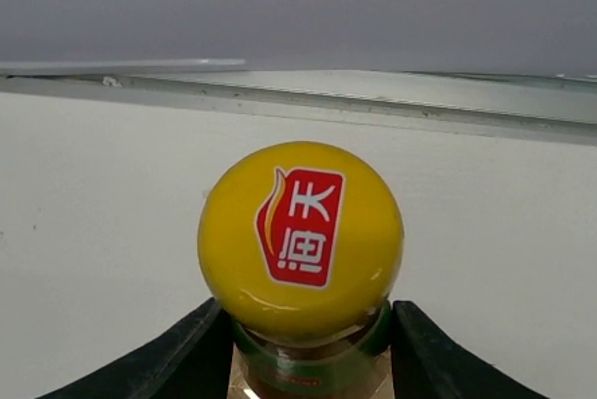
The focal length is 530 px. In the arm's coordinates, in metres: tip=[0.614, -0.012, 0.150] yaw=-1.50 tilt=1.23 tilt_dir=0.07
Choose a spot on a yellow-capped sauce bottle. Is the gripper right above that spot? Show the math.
Yellow-capped sauce bottle: pixel (301, 233)
Going straight down, the gripper lands at: (312, 311)
Gap right in the image ≈ 0.000 m
Gap up in the image ≈ 0.000 m
Image right, in the arm's axes = (cos(yaw), sin(yaw)) = (cos(-1.50), sin(-1.50)) = (0.071, -0.997)
Image up, in the arm's axes = (-sin(yaw), cos(yaw)) = (0.997, 0.071)
Move = gap right × image right + gap up × image up = 0.000 × (0.071, -0.997) + 0.000 × (0.997, 0.071) = (0.000, 0.000) m
Target = tip + move = (0.614, -0.012) + (0.000, 0.000) = (0.614, -0.012) m
Length of the move = √(0.000² + 0.000²) = 0.000 m
Lined up (within 0.02 m)? 0.000 < 0.02, so yes
